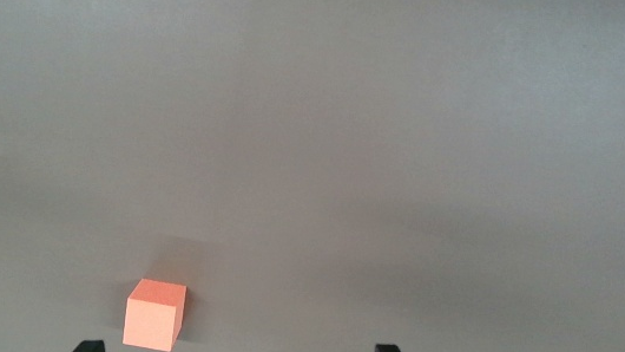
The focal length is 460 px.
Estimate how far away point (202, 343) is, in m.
0.63
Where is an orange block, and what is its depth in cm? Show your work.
Position in the image: (155, 302)
Edge pixels: (148, 348), (160, 281)
Apparent size = √((160 − 148)² + (348 − 281)²) = 68 px
Real size ≈ 8.2 cm
Distance = focal length × real size / apparent size = 460 × 8.2 / 68 = 55.5 cm
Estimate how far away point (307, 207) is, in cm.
57.8
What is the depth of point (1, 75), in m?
0.55
